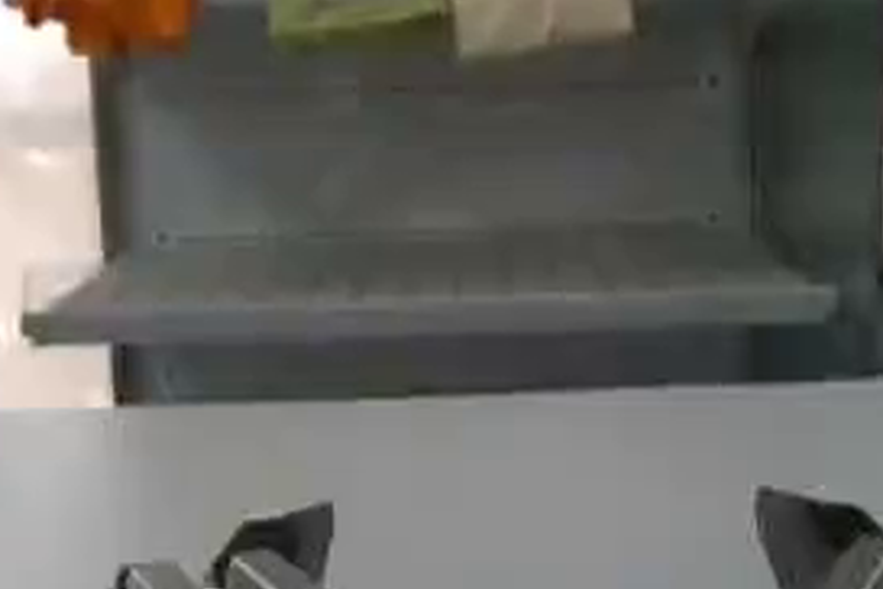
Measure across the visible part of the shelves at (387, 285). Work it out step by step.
True size ≈ 91.9 cm
Edges: (26, 298), (802, 271)
Apparent size = √((802 - 26)² + (298 - 271)²) = 776 px
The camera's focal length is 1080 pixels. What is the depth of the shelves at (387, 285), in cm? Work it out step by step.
Distance = focal length × true size / apparent size = 1080 × 91.9 / 776 = 127.9 cm
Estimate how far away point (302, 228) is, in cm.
153.5
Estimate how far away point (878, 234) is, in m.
1.09
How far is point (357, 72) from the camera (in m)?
1.49
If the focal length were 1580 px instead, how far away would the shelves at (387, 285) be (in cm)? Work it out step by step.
Distance = focal length × true size / apparent size = 1580 × 91.9 / 776 = 187.1 cm
